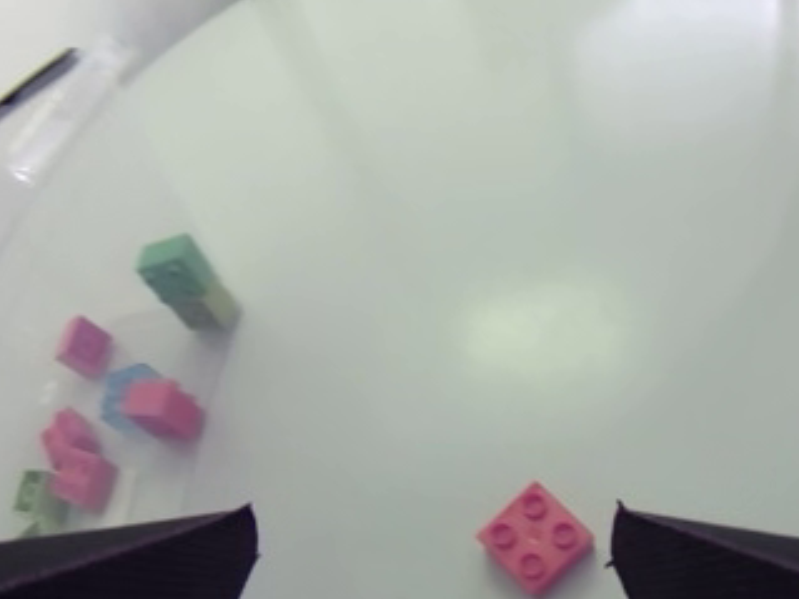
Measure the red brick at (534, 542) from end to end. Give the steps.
Actual size ~ 3.2 cm
Opposite edges: (505, 572), (567, 510)
Size in pixels = sqrt((567 - 505)**2 + (572 - 510)**2) = 88 px
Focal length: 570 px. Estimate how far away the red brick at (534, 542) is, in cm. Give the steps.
Distance from the camera = focal length * actual size / size in pixels = 570 * 3.2 / 88 = 20.7 cm
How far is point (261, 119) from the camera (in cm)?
46.2
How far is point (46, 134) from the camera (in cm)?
16.3
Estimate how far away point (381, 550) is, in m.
0.233
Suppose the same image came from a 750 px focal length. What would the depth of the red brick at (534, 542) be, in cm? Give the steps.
Distance from the camera = focal length * actual size / size in pixels = 750 * 3.2 / 88 = 27.3 cm
